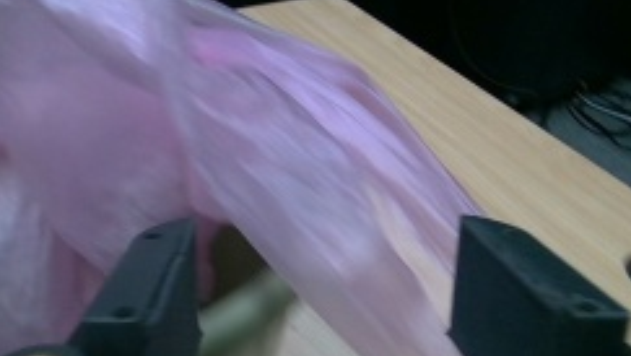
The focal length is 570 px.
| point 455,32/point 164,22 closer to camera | Point 164,22. |
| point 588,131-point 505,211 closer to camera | Point 505,211. |
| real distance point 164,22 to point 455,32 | 1700 mm. |
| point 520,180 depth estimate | 528 mm. |
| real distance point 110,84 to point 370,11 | 1711 mm. |
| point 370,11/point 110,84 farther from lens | Point 370,11. |
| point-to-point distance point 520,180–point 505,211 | 53 mm. |
